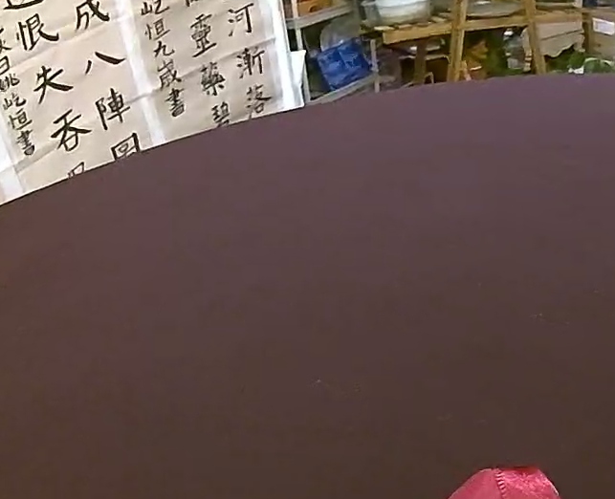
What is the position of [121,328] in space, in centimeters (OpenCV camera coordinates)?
(-8.1, 2.9, 24.3)

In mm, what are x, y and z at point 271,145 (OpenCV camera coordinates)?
(-26, -68, 383)

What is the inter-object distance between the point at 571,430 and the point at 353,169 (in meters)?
0.206

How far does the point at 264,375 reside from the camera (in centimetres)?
19.3

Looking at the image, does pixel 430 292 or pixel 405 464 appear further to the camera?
pixel 430 292

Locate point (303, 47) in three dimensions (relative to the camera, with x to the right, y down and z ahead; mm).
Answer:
(-41, -535, 1499)

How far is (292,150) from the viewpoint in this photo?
0.366 m

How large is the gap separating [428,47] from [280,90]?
440mm

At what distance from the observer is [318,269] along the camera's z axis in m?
0.241

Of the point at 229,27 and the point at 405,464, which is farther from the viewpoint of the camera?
the point at 229,27

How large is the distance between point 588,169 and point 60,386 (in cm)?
26.4

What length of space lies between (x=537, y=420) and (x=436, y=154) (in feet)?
0.645

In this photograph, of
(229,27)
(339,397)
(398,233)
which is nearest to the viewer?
(339,397)

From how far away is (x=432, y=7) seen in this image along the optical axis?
4.524 ft

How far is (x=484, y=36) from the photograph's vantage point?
144.3cm

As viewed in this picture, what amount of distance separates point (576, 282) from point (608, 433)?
0.240 ft

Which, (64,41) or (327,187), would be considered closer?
(327,187)

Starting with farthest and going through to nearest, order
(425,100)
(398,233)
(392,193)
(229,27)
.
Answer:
(229,27) > (425,100) > (392,193) > (398,233)

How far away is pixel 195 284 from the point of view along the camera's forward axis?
25.6 cm

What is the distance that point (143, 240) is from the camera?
0.309 m

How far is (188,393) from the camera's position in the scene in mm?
196

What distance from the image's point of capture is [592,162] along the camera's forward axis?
28.2cm

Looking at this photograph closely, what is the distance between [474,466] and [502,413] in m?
0.020
